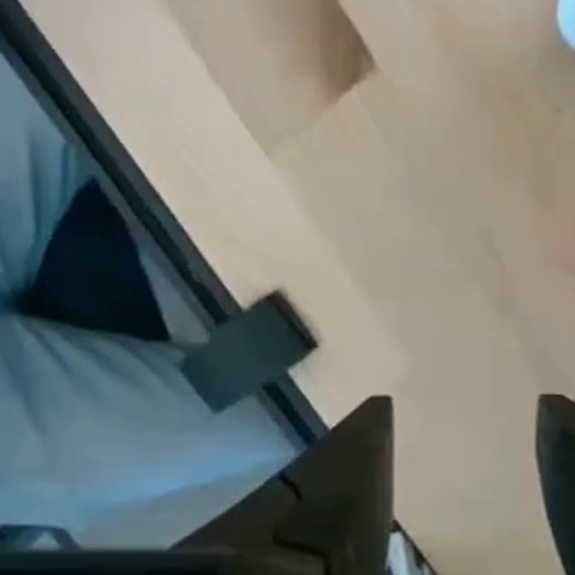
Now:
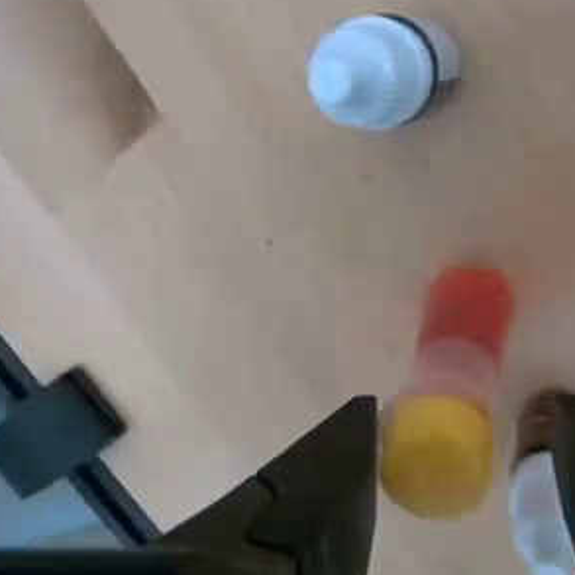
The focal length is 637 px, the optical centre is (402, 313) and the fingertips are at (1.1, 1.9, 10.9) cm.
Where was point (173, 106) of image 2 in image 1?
[389, 58]
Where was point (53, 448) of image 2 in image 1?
[245, 367]
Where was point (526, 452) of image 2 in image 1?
out of view
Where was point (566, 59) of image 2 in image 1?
out of view
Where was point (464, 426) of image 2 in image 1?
out of view
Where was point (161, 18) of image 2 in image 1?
out of view
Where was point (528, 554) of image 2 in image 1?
out of view
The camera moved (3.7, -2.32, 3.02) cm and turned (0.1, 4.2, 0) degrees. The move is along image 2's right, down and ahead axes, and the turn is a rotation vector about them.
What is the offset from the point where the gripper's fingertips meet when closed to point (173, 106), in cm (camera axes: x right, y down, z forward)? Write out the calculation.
Match in image 1: (389, 58)
Lens distortion: small
Without the rotation = (389, 58) rotated by (-0.1, -4.2, 0) degrees = (342, 58)
Disparity in x = 342 - 173 = 169 px
Pixels from centre = 342 - 402 = -60 px
Depth = (focal length * move right - pixels from centre * move ahead) / disparity = (637 * 3.7 - (-60) * 3.02) / 169 = (2356.9 - (-181.2)) / 169 = 2538.1 / 169 = 15.0 cm
Right of the camera = (x - centre x) * depth / focal length = (173 - 402) * 15.0 / 637 = -5.4 cm
Down from the camera = (y - centre y) * depth / focal length = (106 - 313) * 15.0 / 637 = -4.9 cm
From the fingertips = (right, down, depth) - fingertips = (-5.4, -4.9, 15.0) - (1.1, 1.9, 10.9) = (-6.5, -6.8, 4.1) cm
Between the fingers? no
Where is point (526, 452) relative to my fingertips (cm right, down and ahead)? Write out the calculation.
Match in image 1: out of view, so can't triangulate
Depth by eye ≈ 14.0 cm
Right of the camera = (x - centre x) * depth / focal length = (526 - 402) * 14.0 / 637 = 2.7 cm
Down from the camera = (y - centre y) * depth / focal length = (452 - 313) * 14.0 / 637 = 3.1 cm
From the fingertips = (right, down, depth) - fingertips = (2.7, 3.1, 14.0) - (1.1, 1.9, 10.9) = (1.6, 1.2, 3.1) cm
Between the fingers? no
